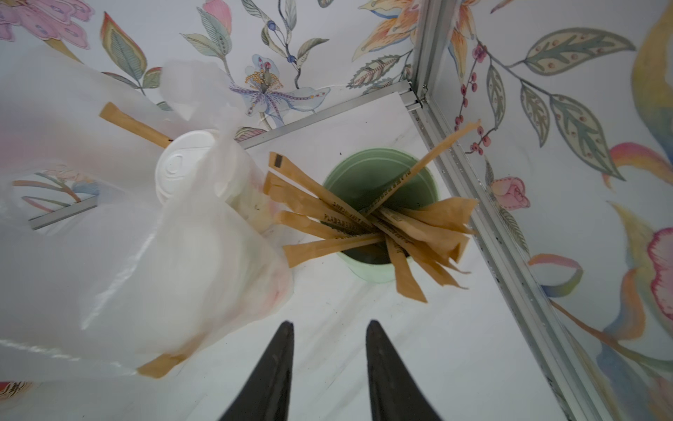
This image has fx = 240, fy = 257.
The estimated depth of the spot at (590, 317) from the camera is 26.6 cm.
The difference in camera distance, the spot at (88, 200) minus the spot at (594, 230), is 26.6 cm.
Measured point to point, the spot at (596, 134) and the spot at (590, 317) are 19.7 cm apart.
